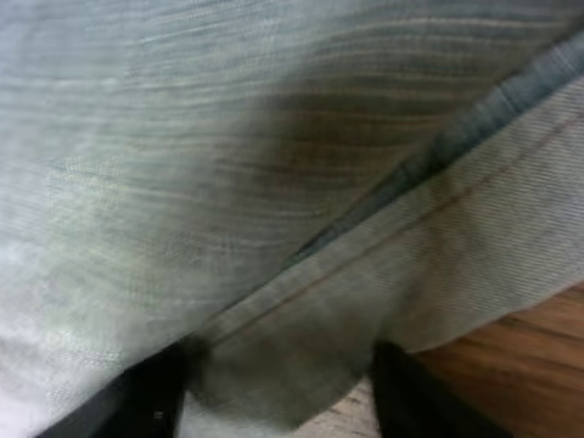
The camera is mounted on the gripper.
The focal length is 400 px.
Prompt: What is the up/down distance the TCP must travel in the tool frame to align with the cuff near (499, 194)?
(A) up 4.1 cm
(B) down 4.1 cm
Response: A

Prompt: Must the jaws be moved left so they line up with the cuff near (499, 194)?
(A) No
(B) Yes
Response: A

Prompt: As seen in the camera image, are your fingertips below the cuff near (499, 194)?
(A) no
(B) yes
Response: B

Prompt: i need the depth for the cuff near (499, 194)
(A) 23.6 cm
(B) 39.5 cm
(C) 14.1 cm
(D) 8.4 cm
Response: D

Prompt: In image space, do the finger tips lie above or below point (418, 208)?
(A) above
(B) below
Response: B

